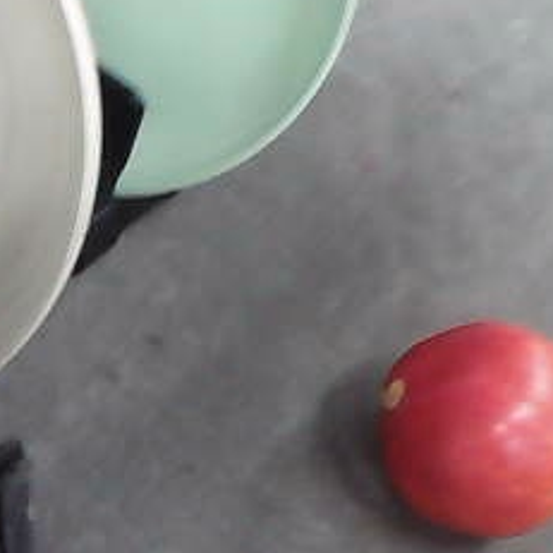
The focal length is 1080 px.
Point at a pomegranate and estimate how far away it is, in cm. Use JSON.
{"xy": [487, 424], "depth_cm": 38.7}
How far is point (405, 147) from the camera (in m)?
0.572
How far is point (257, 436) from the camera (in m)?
0.422
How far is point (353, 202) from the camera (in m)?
0.530
